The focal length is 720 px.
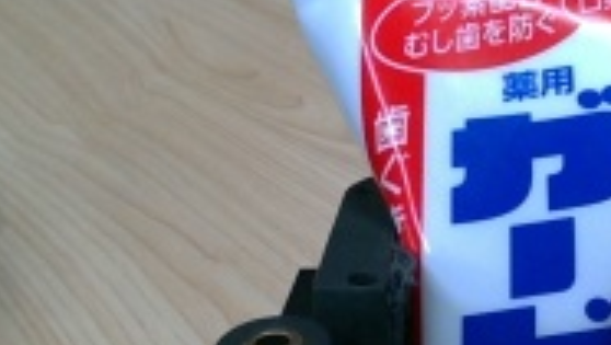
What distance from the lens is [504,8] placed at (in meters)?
0.081

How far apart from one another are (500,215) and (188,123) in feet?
1.115

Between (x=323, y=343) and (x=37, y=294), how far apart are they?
309 millimetres

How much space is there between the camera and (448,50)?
8.3 centimetres

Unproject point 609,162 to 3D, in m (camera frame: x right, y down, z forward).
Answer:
(0.036, -0.001, 0.081)

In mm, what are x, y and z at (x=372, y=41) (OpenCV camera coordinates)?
(8, -15, 85)

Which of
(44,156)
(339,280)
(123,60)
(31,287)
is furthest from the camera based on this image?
(123,60)

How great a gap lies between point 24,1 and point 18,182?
0.615 ft

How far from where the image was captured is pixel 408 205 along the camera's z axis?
3.37 inches

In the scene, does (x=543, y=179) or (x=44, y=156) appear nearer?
(x=543, y=179)

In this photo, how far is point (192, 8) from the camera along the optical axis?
490 millimetres

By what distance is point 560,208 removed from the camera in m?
0.082

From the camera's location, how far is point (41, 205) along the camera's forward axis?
15.61 inches

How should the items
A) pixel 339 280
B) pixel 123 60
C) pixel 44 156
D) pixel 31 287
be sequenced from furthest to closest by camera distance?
pixel 123 60 → pixel 44 156 → pixel 31 287 → pixel 339 280

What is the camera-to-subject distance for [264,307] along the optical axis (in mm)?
312

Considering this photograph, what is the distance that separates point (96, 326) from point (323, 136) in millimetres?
140

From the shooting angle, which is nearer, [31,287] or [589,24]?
[589,24]

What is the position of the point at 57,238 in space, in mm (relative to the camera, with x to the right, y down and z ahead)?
(-118, 33, 377)

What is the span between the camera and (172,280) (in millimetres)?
337

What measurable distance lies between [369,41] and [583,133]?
0.090ft

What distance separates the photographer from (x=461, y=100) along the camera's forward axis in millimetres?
83

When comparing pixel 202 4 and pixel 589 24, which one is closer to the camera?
pixel 589 24

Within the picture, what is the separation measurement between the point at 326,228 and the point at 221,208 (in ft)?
0.187
